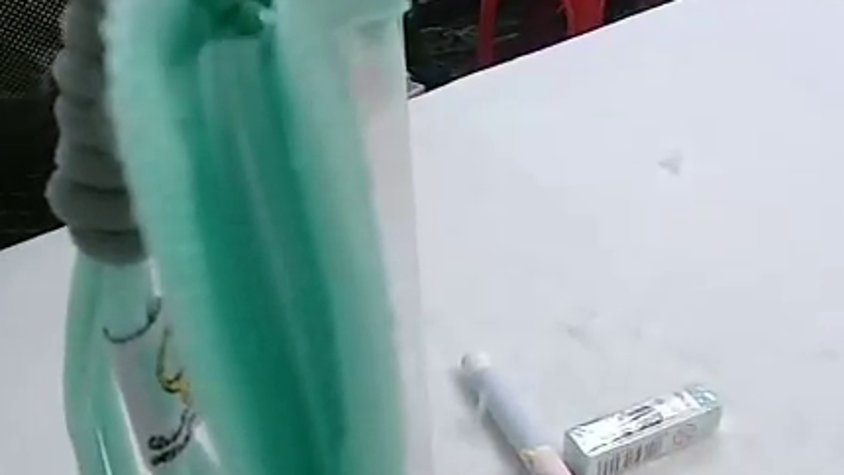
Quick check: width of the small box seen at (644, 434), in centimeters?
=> Approximately 2 centimeters.
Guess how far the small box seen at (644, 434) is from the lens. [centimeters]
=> 32 centimeters, roughly.
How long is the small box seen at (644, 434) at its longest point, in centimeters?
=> Roughly 6 centimeters.
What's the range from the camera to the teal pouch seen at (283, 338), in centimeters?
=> The teal pouch seen at (283, 338) sits about 9 centimeters away.
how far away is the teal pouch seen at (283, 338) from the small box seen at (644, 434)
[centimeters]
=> Approximately 26 centimeters.
